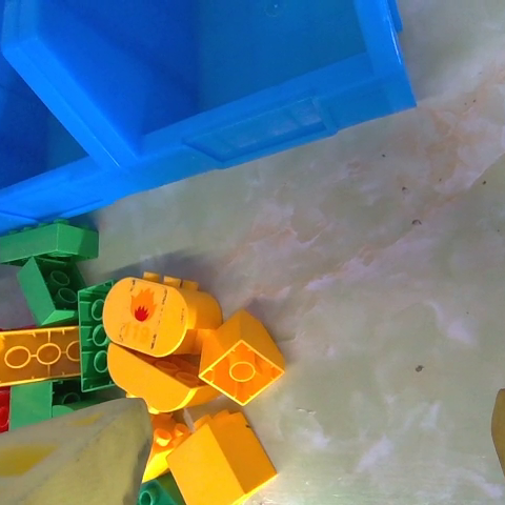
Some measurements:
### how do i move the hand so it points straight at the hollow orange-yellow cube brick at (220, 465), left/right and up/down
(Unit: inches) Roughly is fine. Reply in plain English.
2 inches to the left and 4 inches down in the tool frame.

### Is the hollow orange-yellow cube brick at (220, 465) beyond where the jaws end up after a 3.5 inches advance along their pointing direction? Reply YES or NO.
NO

